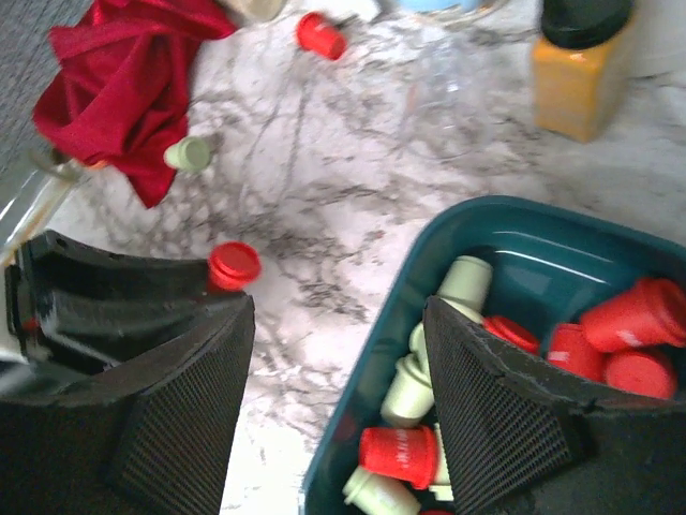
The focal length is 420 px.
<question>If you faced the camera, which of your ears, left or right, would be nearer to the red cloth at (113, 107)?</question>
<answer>Right.</answer>
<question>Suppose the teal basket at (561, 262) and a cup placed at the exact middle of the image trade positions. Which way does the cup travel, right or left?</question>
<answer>Right.</answer>
